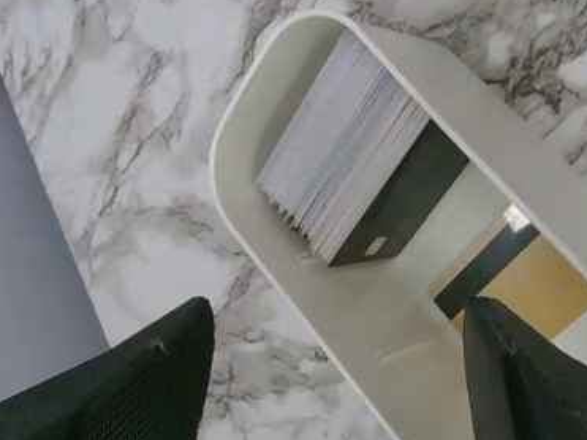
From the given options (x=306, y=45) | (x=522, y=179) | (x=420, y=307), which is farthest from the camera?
(x=420, y=307)

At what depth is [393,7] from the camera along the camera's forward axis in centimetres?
32.5

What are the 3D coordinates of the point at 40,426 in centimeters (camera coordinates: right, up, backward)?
(-2.9, -2.4, -8.1)

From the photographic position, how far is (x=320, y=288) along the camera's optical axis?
0.288 meters

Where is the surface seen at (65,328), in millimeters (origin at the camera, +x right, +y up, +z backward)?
(-171, -83, -543)

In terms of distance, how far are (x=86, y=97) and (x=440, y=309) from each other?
30.6 centimetres

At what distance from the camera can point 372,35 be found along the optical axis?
249 mm

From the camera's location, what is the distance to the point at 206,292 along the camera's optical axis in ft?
1.412

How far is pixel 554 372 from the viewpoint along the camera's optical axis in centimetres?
9.5

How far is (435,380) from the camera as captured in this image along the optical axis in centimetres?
27.8

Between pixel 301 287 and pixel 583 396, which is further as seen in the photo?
pixel 301 287

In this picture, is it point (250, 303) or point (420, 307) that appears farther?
point (250, 303)

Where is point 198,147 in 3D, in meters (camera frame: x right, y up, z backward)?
(-0.056, 0.043, -0.423)

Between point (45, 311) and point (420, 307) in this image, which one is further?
point (45, 311)

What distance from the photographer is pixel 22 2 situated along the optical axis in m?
0.539

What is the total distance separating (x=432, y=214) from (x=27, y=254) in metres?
0.363

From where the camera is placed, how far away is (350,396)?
1.188 feet

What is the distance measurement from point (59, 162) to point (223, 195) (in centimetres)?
26.8

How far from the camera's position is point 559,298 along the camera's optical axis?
28.0 centimetres

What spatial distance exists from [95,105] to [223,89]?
12.7cm

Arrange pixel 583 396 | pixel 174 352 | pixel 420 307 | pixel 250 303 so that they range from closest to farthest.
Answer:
pixel 583 396 < pixel 174 352 < pixel 420 307 < pixel 250 303

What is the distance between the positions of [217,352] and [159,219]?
0.310 feet

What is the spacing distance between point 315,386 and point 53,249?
0.283m
